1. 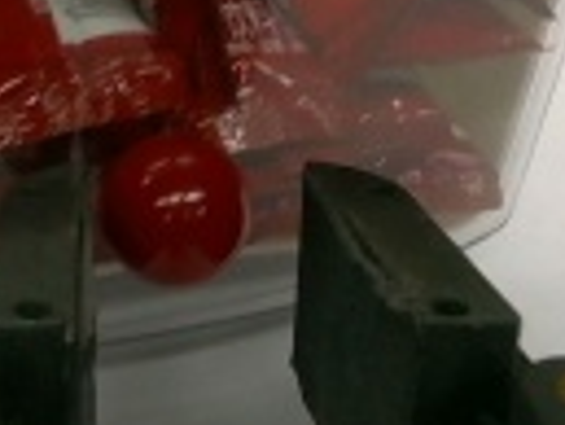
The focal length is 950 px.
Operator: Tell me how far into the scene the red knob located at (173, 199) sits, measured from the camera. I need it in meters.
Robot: roughly 0.09 metres
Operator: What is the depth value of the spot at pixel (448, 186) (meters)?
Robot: roughly 0.15 metres
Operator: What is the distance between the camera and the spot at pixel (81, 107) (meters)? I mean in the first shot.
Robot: roughly 0.09 metres
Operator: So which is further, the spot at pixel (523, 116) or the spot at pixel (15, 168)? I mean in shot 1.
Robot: the spot at pixel (523, 116)
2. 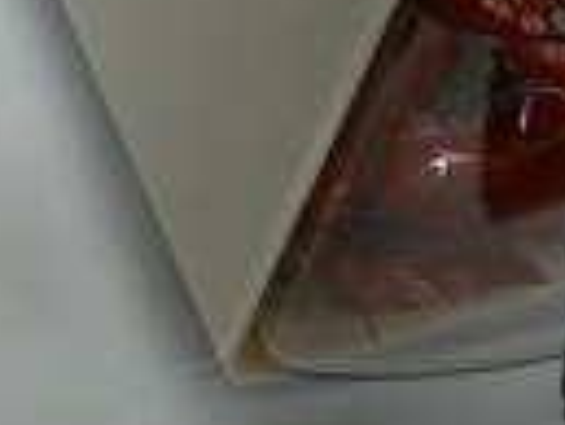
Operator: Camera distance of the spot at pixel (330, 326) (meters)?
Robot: roughly 0.12 metres
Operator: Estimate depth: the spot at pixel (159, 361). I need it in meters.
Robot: roughly 0.15 metres
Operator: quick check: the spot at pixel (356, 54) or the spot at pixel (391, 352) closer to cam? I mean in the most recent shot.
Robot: the spot at pixel (356, 54)
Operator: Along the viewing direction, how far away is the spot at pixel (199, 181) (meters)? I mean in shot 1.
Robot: roughly 0.09 metres
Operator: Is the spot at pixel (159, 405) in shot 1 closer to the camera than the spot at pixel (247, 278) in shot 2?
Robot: no
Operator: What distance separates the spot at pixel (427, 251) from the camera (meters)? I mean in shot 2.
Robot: roughly 0.12 metres
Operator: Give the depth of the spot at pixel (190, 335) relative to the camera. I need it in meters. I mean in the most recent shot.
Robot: roughly 0.15 metres
